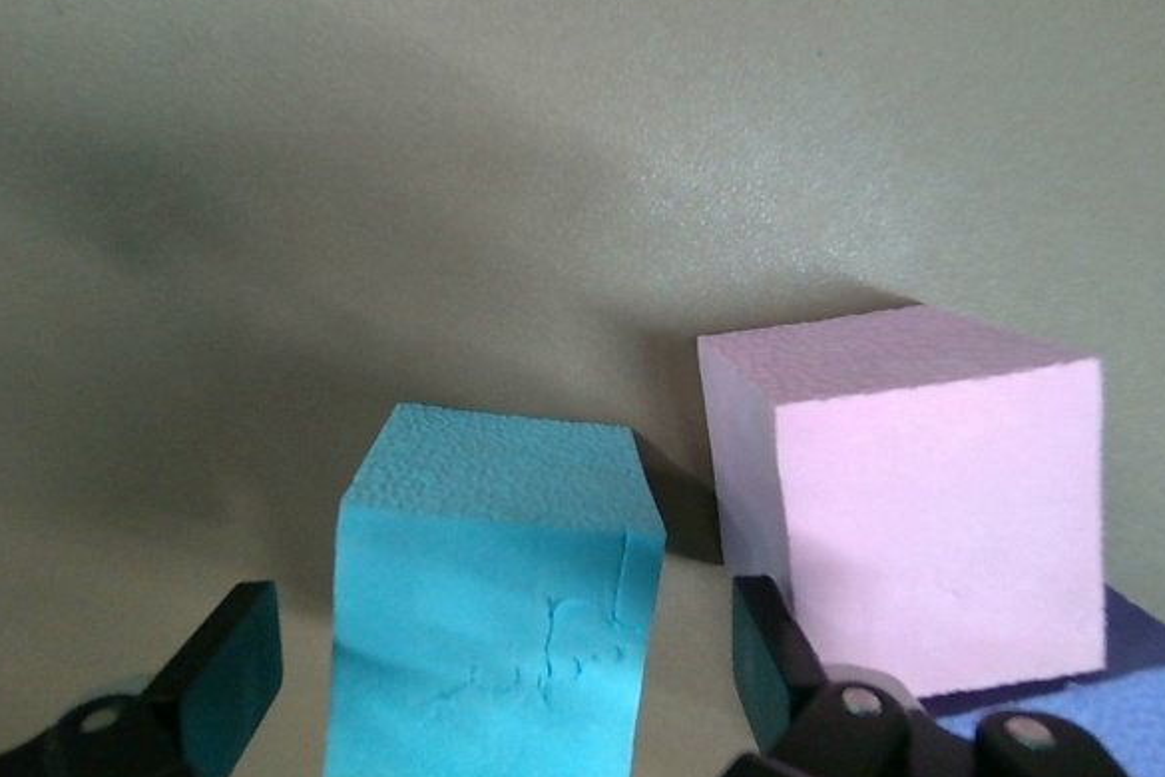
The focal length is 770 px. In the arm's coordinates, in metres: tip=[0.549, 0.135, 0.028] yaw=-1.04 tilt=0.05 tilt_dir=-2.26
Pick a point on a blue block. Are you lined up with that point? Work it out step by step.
Blue block: pixel (502, 538)
Spot straight below the gripper: (507, 588)
Offset right in the image ≈ 0.001 m
Offset up in the image ≈ 0.024 m
Image right, in the arm's axes = (cos(yaw), sin(yaw)) = (cos(-1.04), sin(-1.04)) = (0.506, -0.862)
Image up, in the arm's axes = (-sin(yaw), cos(yaw)) = (0.862, 0.506)
Move = offset right × image right + offset up × image up = 0.001 × (0.506, -0.862) + 0.024 × (0.862, 0.506) = (0.021, 0.011) m
Target = tip + move = (0.549, 0.135) + (0.021, 0.011) = (0.570, 0.146) m
Length of the move = √(0.021² + 0.011²) = 0.024 m
Lined up (within 0.02 m)? 0.024 ≥ 0.02, so no
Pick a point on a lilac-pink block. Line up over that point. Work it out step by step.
Lilac-pink block: pixel (909, 453)
Spot straight below the gripper: (507, 588)
Offset right in the image ≈ 0.073 m
Offset up in the image ≈ 0.037 m
Image right, in the arm's axes = (cos(yaw), sin(yaw)) = (cos(-1.04), sin(-1.04)) = (0.506, -0.862)
Image up, in the arm's axes = (-sin(yaw), cos(yaw)) = (0.862, 0.506)
Move = offset right × image right + offset up × image up = 0.073 × (0.506, -0.862) + 0.037 × (0.862, 0.506) = (0.069, -0.044) m
Target = tip + move = (0.549, 0.135) + (0.069, -0.044) = (0.618, 0.091) m
Length of the move = √(0.069² + (-0.044)²) = 0.082 m
Lined up already (within 0.02 m)? 0.082 ≥ 0.02, so no
